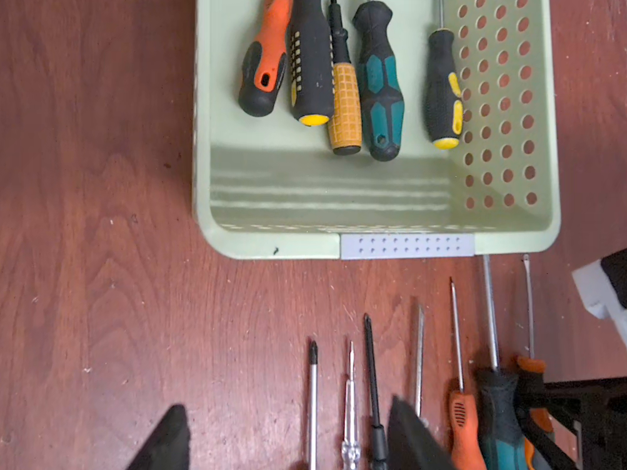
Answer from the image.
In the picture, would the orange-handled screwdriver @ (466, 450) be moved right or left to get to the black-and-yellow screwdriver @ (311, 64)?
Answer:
left
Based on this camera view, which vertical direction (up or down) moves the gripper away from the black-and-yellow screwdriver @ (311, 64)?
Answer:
down
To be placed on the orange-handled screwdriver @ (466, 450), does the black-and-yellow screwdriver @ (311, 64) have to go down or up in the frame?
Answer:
down
